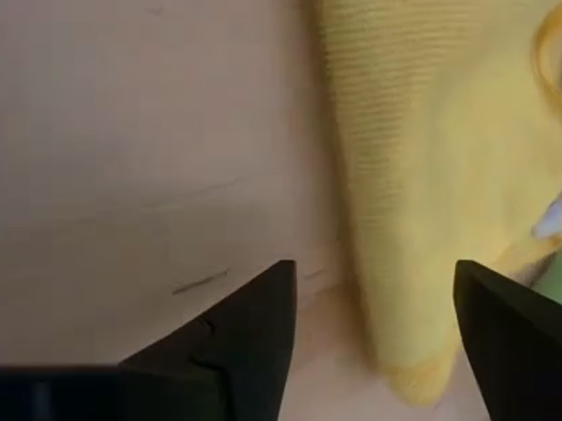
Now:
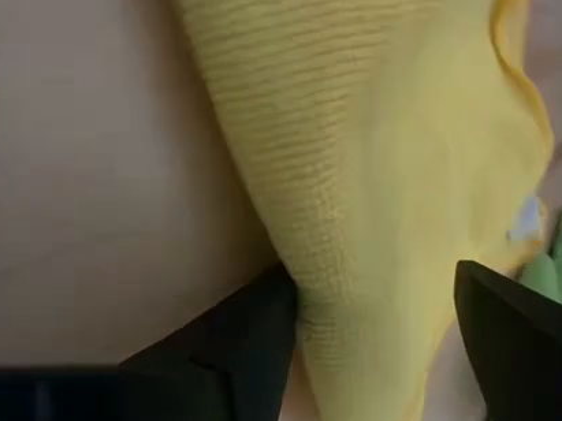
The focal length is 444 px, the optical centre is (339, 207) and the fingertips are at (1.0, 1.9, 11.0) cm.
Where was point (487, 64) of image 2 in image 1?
[526, 81]
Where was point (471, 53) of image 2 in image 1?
[514, 72]
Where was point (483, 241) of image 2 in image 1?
[512, 235]
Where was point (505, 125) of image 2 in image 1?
[537, 134]
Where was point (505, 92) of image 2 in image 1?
[540, 104]
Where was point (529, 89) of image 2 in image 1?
out of view
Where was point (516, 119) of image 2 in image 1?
[548, 129]
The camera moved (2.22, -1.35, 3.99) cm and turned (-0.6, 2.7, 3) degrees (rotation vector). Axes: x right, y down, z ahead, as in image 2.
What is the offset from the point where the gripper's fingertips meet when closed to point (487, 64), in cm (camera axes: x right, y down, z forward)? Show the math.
Match in image 1: (526, 81)
Lens distortion: too large to triangulate
Depth by eye: about 15.3 cm
Right of the camera = (x - centre x) * depth / focal length = (487 - 339) * 15.3 / 444 = 5.1 cm
Down from the camera = (y - centre y) * depth / focal length = (64 - 207) * 15.3 / 444 = -4.9 cm
Offset = (right, down, depth) - fingertips = (5.1, -4.9, 15.3) - (1.0, 1.9, 11.0) = (4.1, -6.8, 4.3) cm
If I closed now, would that point be between the fingertips? no
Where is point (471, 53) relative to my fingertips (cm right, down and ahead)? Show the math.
Match in image 1: (514, 72)
Lens distortion: too large to triangulate
Depth by eye: about 14.5 cm
Right of the camera = (x - centre x) * depth / focal length = (471 - 339) * 14.5 / 444 = 4.3 cm
Down from the camera = (y - centre y) * depth / focal length = (53 - 207) * 14.5 / 444 = -5.0 cm
Offset = (right, down, depth) - fingertips = (4.3, -5.0, 14.5) - (1.0, 1.9, 11.0) = (3.3, -6.9, 3.5) cm
If I closed now, would that point be between the fingertips? no
